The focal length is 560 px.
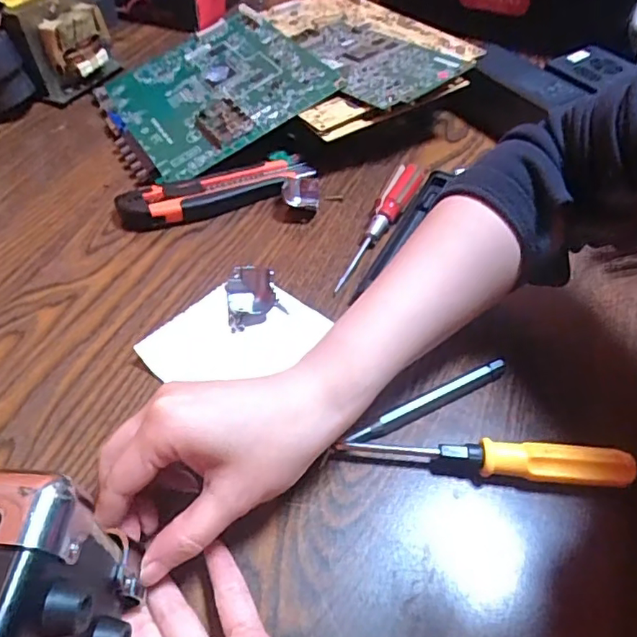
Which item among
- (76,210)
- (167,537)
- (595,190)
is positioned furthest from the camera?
(76,210)

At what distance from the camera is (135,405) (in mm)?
333

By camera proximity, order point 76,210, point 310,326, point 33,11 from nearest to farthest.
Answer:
1. point 310,326
2. point 76,210
3. point 33,11

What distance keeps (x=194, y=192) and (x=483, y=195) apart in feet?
0.777

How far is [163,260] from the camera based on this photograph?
0.414m

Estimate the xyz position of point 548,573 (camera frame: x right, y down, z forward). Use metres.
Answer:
(0.115, 0.128, 0.277)

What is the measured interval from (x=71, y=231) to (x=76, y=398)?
0.520ft

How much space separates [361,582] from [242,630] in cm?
6.5

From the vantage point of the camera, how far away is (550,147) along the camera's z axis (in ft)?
1.005

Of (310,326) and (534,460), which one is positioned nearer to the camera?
(534,460)

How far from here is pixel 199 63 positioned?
0.557 meters

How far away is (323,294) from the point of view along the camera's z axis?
39.7 cm

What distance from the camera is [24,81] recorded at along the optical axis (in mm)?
523

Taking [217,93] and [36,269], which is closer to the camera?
[36,269]

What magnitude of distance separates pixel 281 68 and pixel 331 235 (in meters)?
0.191

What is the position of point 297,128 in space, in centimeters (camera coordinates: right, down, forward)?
(-1.8, -16.7, 48.9)

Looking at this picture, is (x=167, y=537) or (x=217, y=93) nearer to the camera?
(x=167, y=537)

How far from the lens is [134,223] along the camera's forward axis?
0.426m

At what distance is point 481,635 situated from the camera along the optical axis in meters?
0.256

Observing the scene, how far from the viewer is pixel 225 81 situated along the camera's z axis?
0.521 meters

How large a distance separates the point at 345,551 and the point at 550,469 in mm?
116

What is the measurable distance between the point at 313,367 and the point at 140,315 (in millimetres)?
159

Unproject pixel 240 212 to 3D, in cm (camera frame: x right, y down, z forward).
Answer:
(-6.4, -8.6, 45.4)
